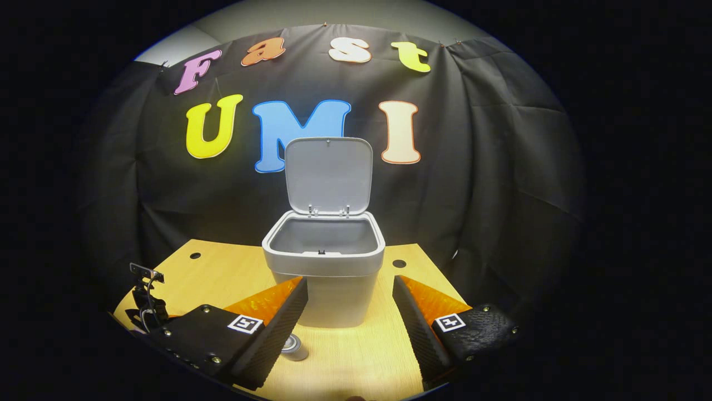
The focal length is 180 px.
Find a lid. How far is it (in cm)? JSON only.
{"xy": [327, 162], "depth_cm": 38.1}
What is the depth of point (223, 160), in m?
0.526
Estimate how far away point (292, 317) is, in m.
0.095
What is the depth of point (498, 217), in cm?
61.5
